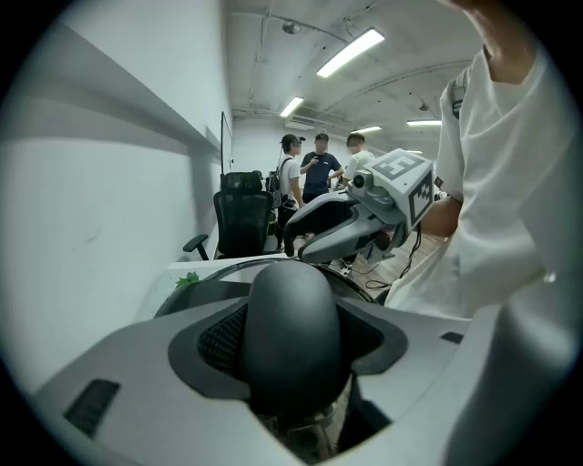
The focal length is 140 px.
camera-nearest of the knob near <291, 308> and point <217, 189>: knob near <291, 308>
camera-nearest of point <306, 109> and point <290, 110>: point <290, 110>
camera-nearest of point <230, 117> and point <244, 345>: point <244, 345>
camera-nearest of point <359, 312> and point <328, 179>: point <359, 312>
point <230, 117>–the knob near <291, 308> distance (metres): 4.74
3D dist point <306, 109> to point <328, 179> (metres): 3.33
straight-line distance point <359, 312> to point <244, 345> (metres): 0.08
